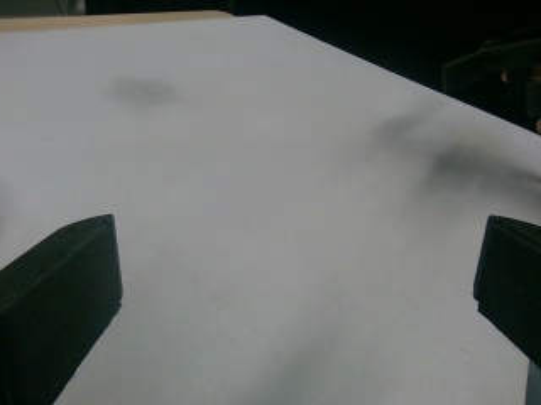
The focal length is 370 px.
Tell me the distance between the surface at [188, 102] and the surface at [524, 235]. About 12 inches.
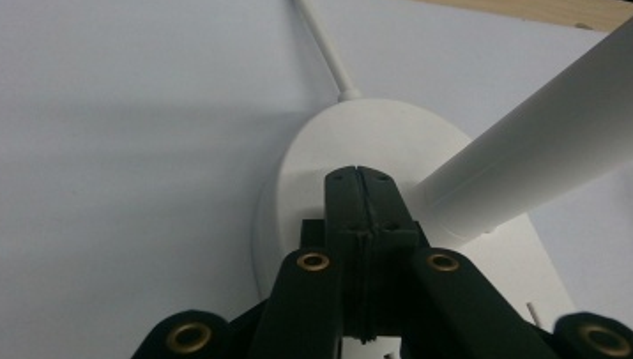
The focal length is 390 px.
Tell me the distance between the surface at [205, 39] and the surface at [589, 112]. About 6 inches.
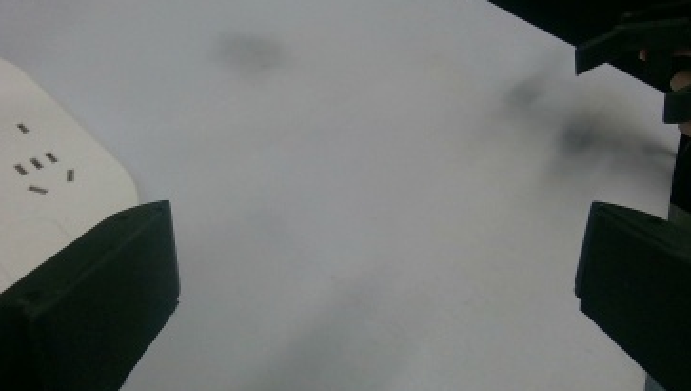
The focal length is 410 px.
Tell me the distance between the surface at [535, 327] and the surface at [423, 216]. About 4 inches.
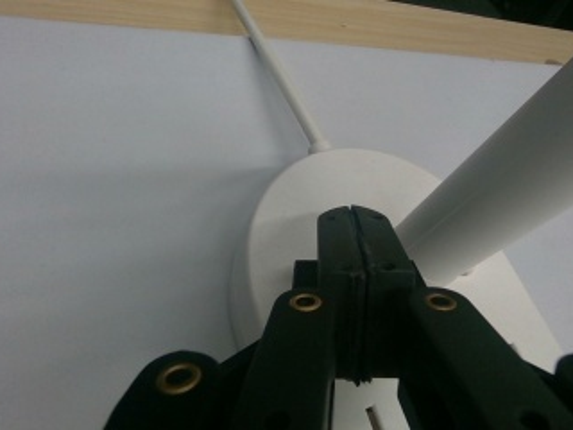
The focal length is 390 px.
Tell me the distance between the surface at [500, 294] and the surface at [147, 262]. About 5 inches.
